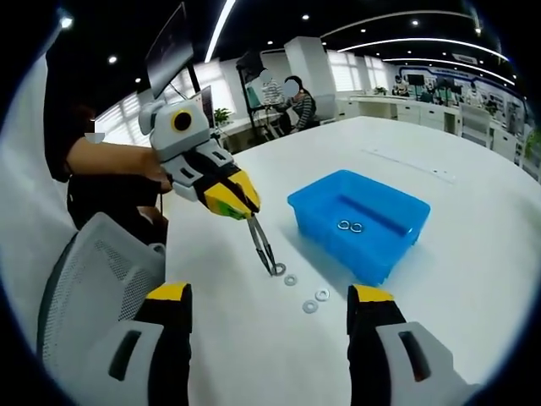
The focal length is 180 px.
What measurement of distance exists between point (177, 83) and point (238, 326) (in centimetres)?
475.9

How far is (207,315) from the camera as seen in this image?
178 mm

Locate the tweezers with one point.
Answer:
(262,242)

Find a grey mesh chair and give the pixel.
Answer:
[92, 271]

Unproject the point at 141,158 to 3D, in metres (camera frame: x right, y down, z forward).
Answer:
(-0.193, -0.072, 0.208)

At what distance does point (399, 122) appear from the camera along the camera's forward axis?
742 millimetres

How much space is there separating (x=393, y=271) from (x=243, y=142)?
294.0cm

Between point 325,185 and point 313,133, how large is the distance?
599 millimetres

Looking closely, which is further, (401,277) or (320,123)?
(320,123)

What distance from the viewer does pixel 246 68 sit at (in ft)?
4.950

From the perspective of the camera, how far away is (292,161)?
51.8 cm

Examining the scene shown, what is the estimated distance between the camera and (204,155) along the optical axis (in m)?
0.204

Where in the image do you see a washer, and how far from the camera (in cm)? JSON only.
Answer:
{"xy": [280, 269], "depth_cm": 21.7}

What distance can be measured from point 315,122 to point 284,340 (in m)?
2.283

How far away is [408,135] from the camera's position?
1.718 feet

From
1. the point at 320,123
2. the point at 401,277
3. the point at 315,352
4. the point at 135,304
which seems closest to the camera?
the point at 315,352

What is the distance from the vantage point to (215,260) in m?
0.255

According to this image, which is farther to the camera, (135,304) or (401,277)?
(135,304)

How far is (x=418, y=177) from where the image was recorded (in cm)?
29.3

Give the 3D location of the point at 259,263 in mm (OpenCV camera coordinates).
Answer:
(-15, 77, 233)
